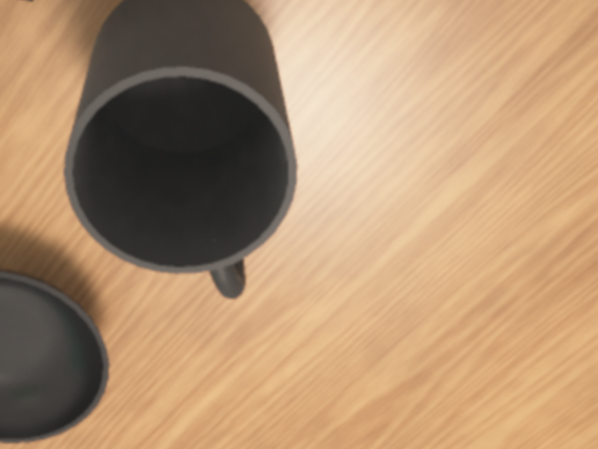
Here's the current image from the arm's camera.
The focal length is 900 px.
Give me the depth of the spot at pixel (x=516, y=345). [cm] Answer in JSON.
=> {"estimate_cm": 48.3}
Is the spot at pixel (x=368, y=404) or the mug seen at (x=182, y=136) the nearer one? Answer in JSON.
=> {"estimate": "mug seen at (x=182, y=136)"}
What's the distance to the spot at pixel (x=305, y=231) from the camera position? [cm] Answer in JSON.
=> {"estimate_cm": 43.4}
